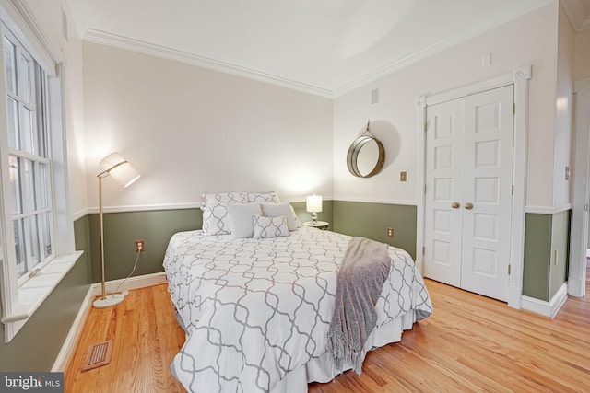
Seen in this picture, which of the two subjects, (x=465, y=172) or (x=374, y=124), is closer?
(x=465, y=172)

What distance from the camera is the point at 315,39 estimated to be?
8.92 feet

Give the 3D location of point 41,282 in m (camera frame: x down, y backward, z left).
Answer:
(0.48, -1.43, 1.41)

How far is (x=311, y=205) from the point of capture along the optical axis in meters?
3.76

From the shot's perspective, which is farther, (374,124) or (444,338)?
(374,124)

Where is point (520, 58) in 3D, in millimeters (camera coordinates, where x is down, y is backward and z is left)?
(-1234, -2285, -2012)

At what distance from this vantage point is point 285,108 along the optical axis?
3811 mm

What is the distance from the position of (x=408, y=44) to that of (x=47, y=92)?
3.33m

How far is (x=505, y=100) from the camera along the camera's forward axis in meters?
2.37

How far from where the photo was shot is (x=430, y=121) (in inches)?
116

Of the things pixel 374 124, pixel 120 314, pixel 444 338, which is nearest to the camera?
pixel 444 338

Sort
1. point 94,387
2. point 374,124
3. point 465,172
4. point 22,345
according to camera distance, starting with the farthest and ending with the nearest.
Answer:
point 374,124 → point 465,172 → point 94,387 → point 22,345

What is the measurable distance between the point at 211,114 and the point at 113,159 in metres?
1.24

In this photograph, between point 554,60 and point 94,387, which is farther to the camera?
point 554,60

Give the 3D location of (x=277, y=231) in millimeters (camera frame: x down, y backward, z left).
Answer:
(356, -2605, 174)

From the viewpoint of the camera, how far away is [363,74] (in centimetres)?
359

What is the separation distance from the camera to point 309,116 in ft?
13.3

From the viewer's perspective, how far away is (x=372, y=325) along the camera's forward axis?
162cm

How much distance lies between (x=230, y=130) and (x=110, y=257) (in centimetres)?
199

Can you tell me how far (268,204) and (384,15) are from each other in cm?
214

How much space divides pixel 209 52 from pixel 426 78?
2534mm

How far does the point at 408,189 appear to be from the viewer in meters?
3.20

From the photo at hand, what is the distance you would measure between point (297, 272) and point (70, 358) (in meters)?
1.60
